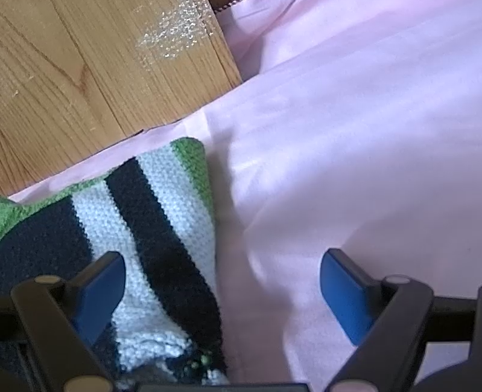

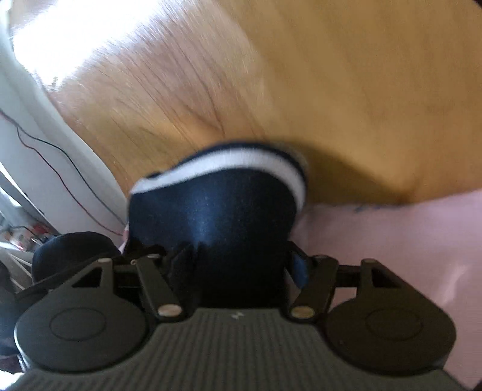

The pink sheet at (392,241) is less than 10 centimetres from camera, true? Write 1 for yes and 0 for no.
0

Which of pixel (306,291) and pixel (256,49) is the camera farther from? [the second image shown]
pixel (256,49)

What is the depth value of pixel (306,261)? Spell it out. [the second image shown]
ten centimetres

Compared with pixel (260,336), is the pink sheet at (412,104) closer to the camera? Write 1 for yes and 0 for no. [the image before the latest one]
0

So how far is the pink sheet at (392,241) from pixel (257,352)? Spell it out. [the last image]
eighteen centimetres

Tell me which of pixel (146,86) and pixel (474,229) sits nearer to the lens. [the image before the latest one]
pixel (474,229)

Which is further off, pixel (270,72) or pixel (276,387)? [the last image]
pixel (270,72)

